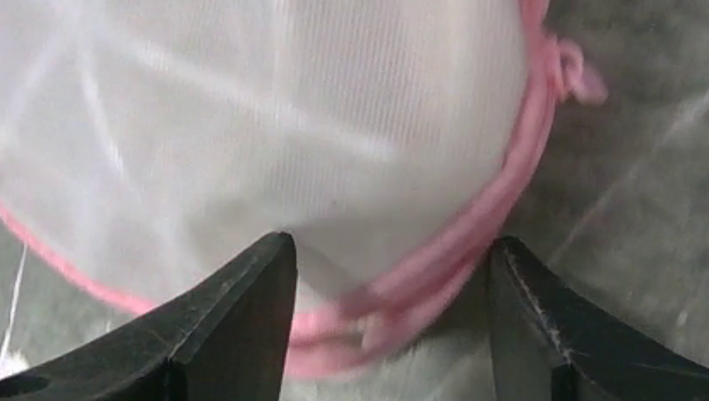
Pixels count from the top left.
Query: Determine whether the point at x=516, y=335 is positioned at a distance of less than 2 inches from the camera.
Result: Nope
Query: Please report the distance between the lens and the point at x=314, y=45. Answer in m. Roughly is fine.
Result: ~0.12 metres
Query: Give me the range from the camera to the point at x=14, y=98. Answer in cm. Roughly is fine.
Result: ~16 centimetres
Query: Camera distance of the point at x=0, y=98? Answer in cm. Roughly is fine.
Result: ~16 centimetres
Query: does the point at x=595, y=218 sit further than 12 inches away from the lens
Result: Nope
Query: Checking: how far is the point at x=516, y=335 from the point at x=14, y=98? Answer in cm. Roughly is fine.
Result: ~12 centimetres
